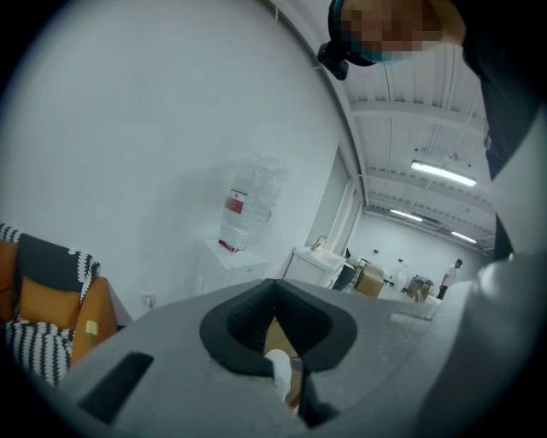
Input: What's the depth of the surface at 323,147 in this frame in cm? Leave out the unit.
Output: 139.8
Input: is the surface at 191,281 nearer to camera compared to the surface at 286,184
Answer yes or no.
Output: yes
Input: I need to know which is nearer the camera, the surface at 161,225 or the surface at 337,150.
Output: surface at 161,225
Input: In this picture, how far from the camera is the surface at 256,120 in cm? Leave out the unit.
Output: 71.4
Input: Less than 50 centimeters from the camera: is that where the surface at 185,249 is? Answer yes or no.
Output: no
